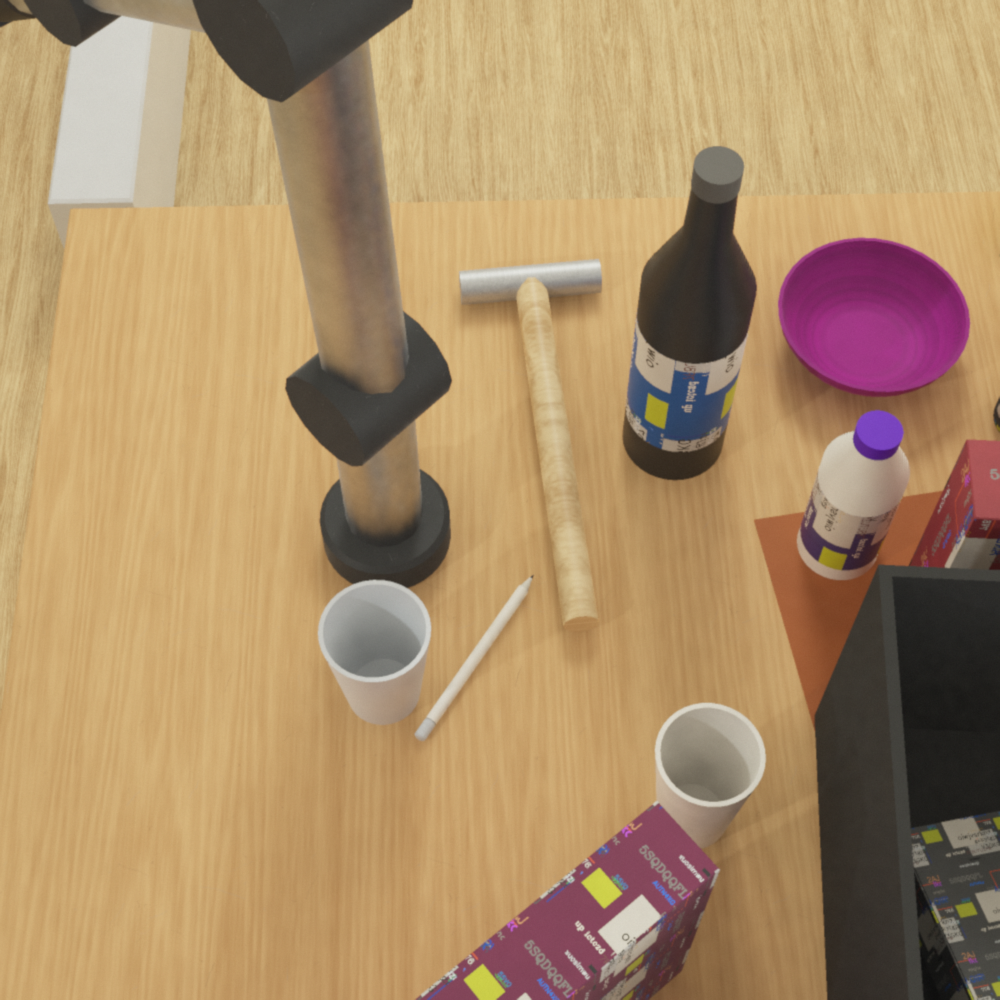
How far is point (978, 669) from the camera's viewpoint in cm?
102.9

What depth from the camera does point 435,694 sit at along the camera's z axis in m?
1.132

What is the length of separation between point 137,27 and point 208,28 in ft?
5.127

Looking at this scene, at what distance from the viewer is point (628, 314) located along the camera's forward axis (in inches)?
50.95

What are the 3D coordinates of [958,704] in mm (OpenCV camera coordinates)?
(300, 134, 1076)

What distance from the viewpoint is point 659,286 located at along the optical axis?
105.5 centimetres

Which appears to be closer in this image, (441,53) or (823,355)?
(823,355)

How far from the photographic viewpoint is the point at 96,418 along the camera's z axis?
1.245 m

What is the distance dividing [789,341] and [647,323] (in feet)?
0.625

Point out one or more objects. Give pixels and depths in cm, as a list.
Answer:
- pen (472, 661): 113.5 cm
- bottle (854, 498): 108.3 cm

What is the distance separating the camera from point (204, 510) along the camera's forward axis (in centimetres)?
120.5

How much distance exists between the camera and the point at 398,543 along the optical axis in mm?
1150

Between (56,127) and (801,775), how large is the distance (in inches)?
69.22

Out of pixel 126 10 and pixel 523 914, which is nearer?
pixel 523 914

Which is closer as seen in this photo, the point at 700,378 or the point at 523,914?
the point at 523,914

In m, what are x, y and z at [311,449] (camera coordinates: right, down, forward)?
(-0.141, -0.038, 1.231)

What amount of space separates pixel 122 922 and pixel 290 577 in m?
0.265

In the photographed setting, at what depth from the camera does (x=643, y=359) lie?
3.660ft
